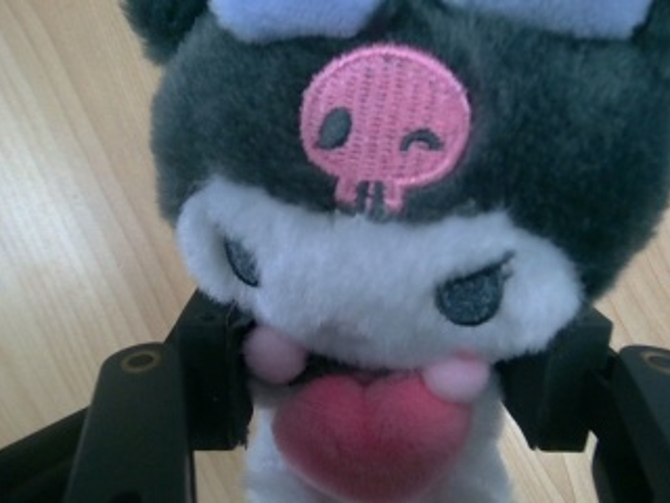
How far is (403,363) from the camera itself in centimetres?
7.5

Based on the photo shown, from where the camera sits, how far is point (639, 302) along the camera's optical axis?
24.8cm

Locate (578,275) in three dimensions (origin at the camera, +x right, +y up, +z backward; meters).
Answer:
(0.037, -0.004, -0.069)

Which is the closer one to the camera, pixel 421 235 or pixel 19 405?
pixel 421 235

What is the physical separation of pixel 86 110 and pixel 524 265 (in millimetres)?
252

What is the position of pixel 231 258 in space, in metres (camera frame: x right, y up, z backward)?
(-0.017, -0.001, -0.073)

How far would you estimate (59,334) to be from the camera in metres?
0.248

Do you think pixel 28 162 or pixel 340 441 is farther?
pixel 28 162

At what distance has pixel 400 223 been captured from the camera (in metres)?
0.066

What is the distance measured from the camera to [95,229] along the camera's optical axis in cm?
24.6

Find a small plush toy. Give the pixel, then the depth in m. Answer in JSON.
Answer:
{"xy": [380, 221], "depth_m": 0.066}

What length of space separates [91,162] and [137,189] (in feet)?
0.096

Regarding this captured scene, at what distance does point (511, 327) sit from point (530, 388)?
14 millimetres

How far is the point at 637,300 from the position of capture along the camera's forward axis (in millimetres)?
248

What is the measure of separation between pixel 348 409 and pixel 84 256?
224 mm

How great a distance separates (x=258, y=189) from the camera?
2.68 inches

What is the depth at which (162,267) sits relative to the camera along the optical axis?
24.7cm
